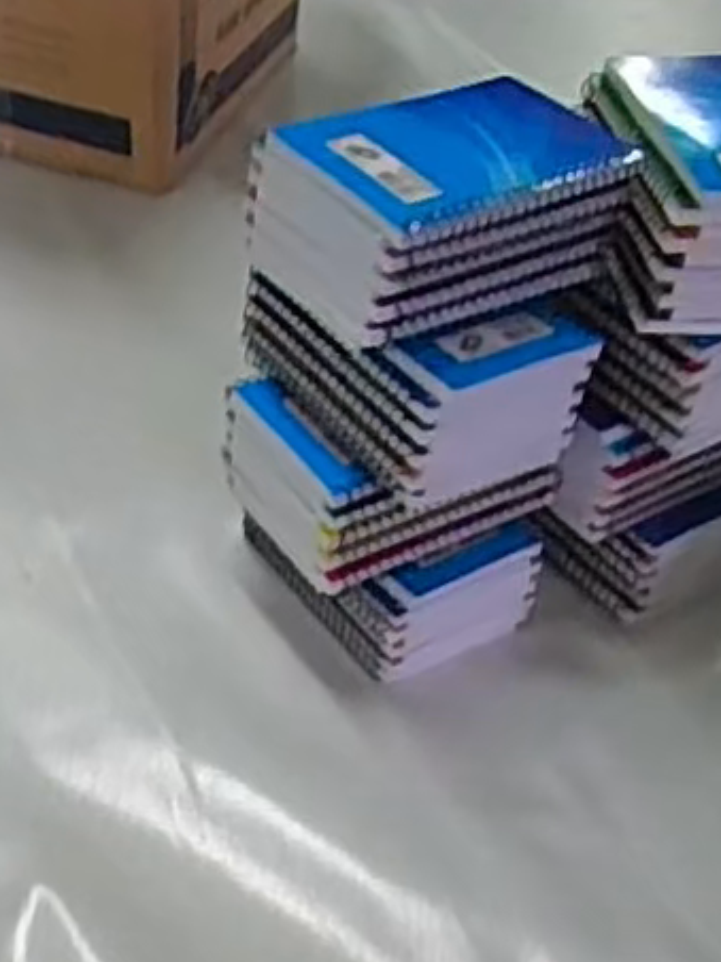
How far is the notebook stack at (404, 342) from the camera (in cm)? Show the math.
Edges: (496, 78), (378, 681)
Real size ≈ 27.4 cm
Size in the image = √((496 - 378)² + (681 - 78)²) = 614 px
Focal length ≈ 1320 px
Distance from the camera = focal length · real size / size in the image = 1320 · 27.4 / 614 = 58.9 cm
